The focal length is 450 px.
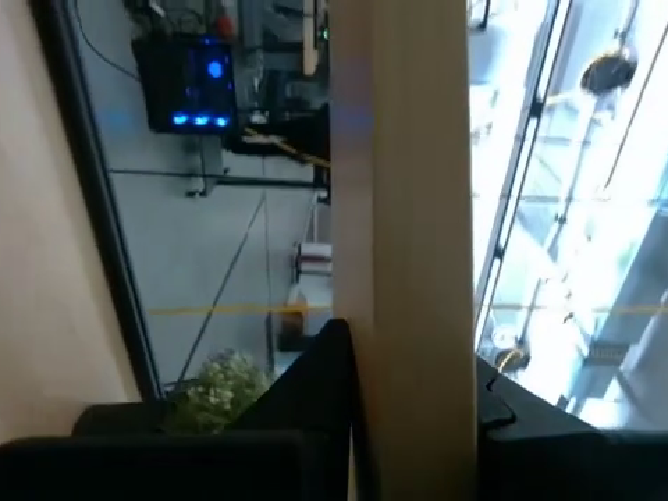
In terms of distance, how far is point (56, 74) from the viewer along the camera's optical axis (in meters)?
0.362

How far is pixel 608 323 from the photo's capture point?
360.6 cm

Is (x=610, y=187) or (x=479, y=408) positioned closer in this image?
(x=479, y=408)

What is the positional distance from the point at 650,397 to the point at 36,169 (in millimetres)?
4206

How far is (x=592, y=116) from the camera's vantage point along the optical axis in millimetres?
3470

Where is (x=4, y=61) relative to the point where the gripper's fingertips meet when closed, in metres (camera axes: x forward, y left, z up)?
(0.204, 0.242, 0.154)

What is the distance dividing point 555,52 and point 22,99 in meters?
3.840

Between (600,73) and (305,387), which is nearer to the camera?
(305,387)

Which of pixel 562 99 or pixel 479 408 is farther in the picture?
pixel 562 99

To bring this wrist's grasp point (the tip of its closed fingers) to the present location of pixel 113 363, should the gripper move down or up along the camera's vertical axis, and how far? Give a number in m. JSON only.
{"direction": "down", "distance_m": 0.112}

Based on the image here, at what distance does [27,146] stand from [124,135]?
6.322ft

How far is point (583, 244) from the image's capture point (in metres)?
3.700

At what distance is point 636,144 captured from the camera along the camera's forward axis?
134.42 inches

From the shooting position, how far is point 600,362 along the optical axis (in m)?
3.697

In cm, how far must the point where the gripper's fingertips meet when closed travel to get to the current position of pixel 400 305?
5.1

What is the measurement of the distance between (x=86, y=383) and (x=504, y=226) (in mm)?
3788

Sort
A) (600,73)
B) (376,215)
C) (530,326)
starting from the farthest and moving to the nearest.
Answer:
(530,326) > (600,73) > (376,215)

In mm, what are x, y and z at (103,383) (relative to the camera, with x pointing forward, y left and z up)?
(499, 259, -150)

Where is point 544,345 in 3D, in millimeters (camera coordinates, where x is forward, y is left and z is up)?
(3905, -1825, -827)

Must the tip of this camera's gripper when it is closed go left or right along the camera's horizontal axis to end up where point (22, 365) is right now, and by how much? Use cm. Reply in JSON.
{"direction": "left", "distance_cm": 26.1}

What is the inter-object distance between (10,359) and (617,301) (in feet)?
13.956

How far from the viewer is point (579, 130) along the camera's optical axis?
3528mm

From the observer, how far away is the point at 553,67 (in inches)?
135.10

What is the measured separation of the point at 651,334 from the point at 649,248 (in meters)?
0.649

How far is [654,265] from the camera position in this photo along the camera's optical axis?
340.6 cm

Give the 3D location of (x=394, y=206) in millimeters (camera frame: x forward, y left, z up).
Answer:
(61, -8, 6)

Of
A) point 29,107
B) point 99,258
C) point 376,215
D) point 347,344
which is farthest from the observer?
point 99,258
